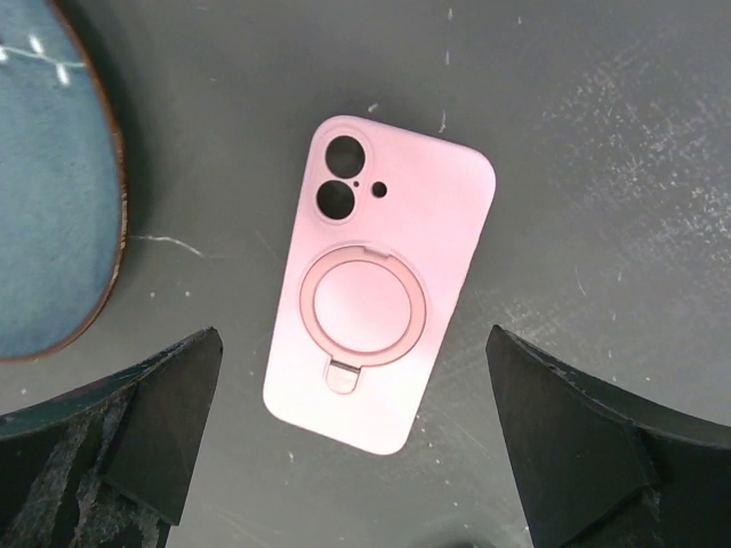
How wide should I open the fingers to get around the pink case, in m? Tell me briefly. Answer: Just about 0.075m.
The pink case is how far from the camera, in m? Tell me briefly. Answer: About 0.192m from the camera.
